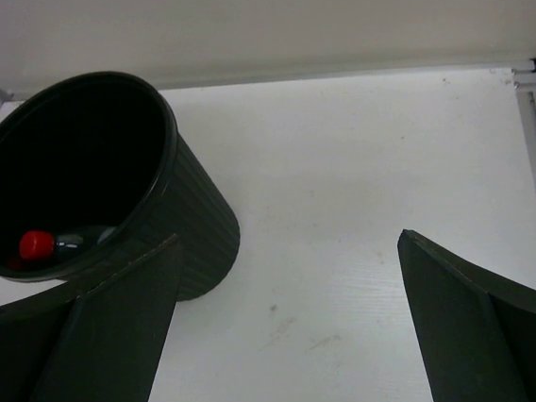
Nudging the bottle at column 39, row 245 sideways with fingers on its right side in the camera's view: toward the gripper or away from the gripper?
away from the gripper
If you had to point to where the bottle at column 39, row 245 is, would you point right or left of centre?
left
